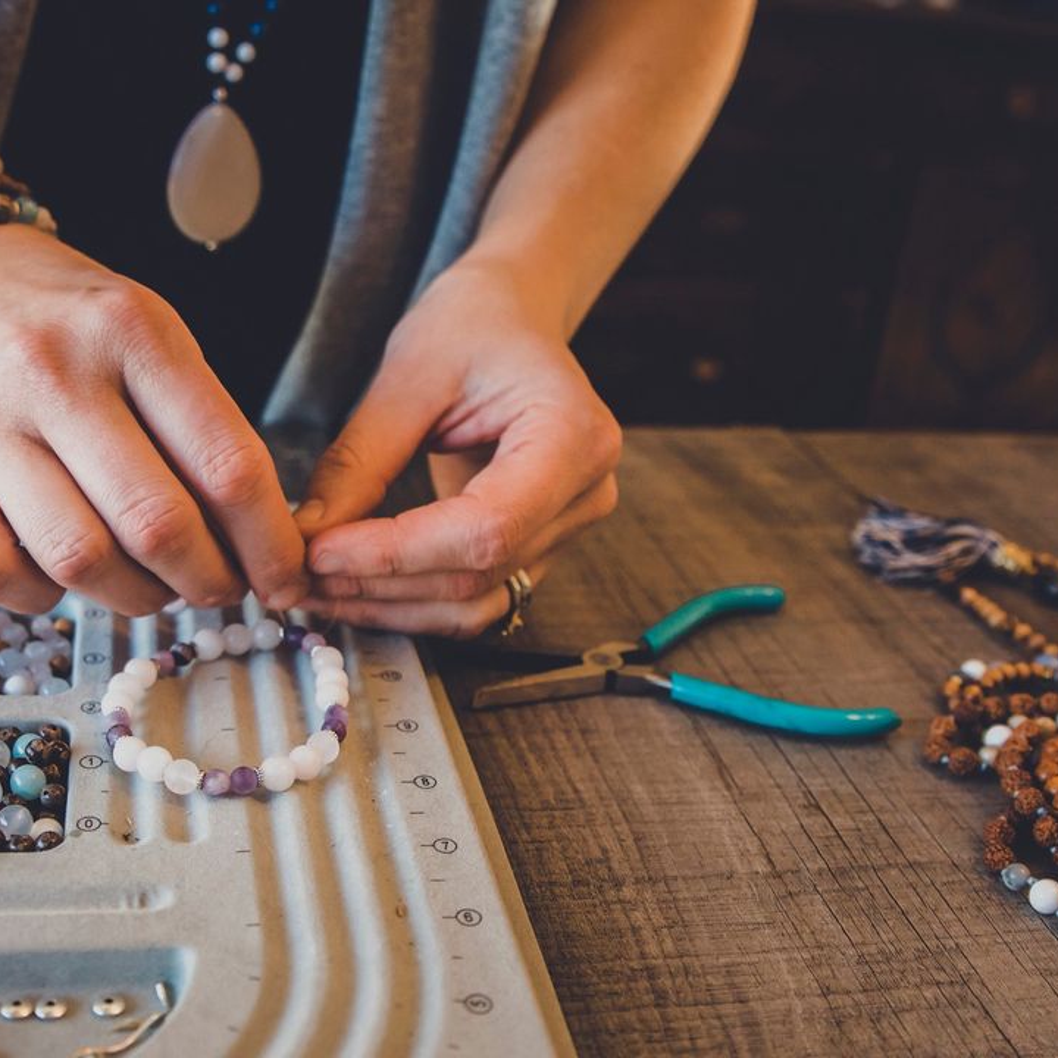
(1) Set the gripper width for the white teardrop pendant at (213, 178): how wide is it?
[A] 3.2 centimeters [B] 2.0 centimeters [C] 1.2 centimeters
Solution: A
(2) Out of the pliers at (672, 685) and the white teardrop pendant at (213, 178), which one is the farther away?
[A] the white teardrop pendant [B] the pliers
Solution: A
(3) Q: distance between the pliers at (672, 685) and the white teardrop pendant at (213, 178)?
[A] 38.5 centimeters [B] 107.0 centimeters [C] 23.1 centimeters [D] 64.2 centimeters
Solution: C
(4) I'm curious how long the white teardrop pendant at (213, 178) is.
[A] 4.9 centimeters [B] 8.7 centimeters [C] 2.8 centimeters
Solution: A
